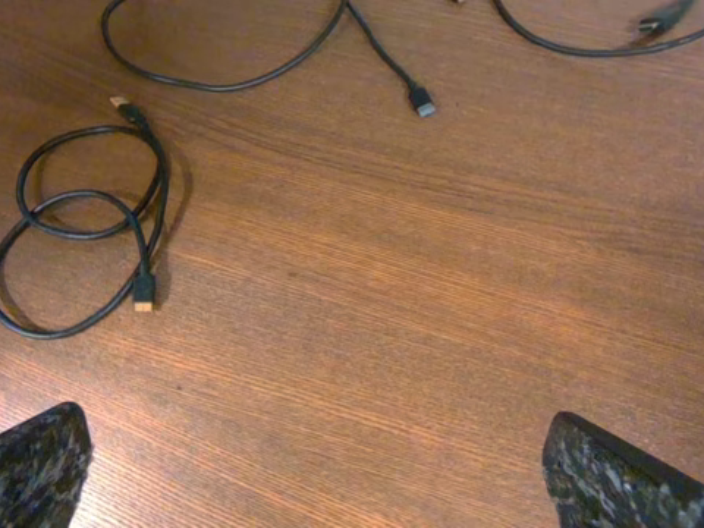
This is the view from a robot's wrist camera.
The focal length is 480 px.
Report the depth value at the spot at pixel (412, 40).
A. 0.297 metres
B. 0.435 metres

B.

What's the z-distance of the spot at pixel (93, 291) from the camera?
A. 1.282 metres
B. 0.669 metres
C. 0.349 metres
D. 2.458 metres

C.

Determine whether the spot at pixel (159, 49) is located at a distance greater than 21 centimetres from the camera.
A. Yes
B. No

A.

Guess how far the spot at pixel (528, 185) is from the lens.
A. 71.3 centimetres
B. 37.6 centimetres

B.

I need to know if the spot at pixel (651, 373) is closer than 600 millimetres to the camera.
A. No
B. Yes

B.

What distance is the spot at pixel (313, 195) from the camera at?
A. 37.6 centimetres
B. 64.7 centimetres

A.

